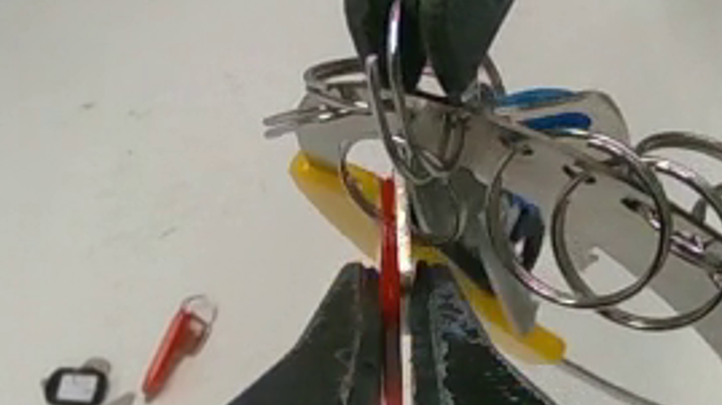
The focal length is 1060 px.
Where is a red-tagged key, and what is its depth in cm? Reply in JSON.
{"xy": [186, 331], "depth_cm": 56.1}
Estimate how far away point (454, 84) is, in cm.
11.8
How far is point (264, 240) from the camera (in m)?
0.572
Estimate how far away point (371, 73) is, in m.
0.120
